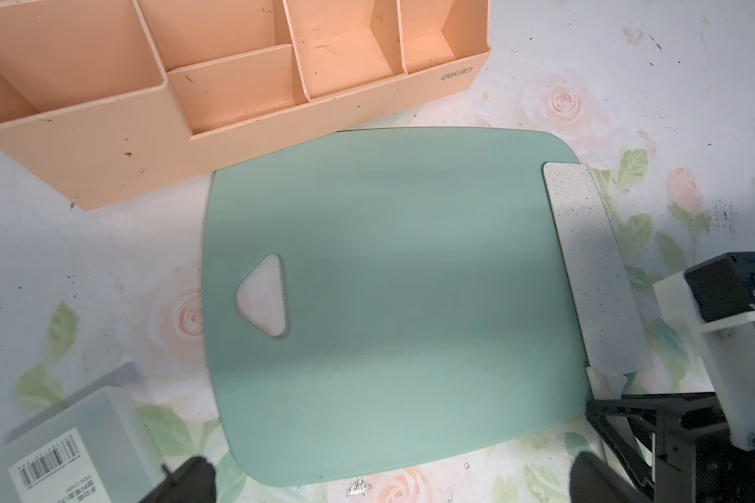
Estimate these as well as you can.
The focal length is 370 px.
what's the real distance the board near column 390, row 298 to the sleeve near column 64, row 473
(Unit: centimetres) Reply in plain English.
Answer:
Going straight from the board near column 390, row 298 to the sleeve near column 64, row 473 covers 20.7 cm.
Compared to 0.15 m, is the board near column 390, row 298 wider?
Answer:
yes
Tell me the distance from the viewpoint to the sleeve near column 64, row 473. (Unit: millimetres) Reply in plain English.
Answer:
From where the picture was taken, the sleeve near column 64, row 473 is about 196 mm away.
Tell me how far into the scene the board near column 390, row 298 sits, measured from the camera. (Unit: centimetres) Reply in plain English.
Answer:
From where the picture was taken, the board near column 390, row 298 is about 28.3 cm away.
